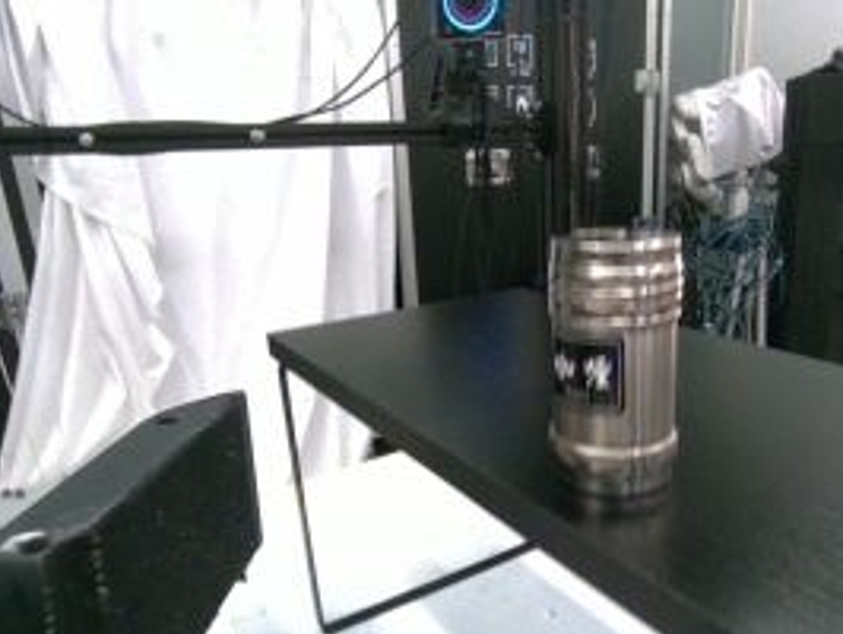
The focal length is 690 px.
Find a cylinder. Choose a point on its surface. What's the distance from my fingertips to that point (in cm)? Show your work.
Where the fingertips would meet: pixel (561, 419), depth: about 11.2 cm
Cylinder: pixel (616, 267), depth: about 19.6 cm
Ahead = object depth - fingertip depth = 19.6 - 11.2 = 8.4 cm
Right of the fingertips: about 2.2 cm
Down from the fingertips: about -3.8 cm
Total distance = sqrt(ahead^2 + right^2 + down^2) = sqrt(8.4^2 + 2.2^2 + (-3.8)^2) = 9.5 cm
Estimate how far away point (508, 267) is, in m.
2.274
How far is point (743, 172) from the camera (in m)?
2.582
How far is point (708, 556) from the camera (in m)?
0.186
